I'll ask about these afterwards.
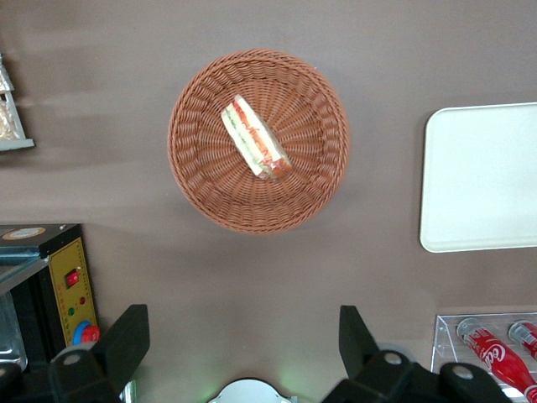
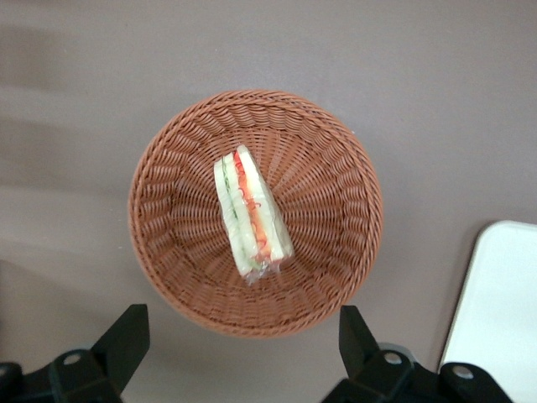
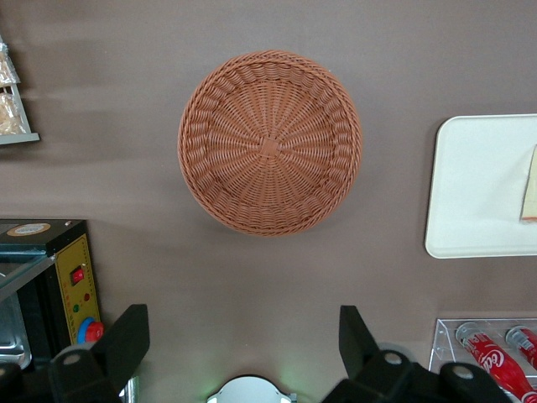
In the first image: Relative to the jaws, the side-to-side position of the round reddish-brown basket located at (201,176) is 107 mm left.
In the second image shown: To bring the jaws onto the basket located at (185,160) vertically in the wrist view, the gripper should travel 67 mm up.
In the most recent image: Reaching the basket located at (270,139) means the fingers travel 14 mm right, 98 mm up and 412 mm forward.
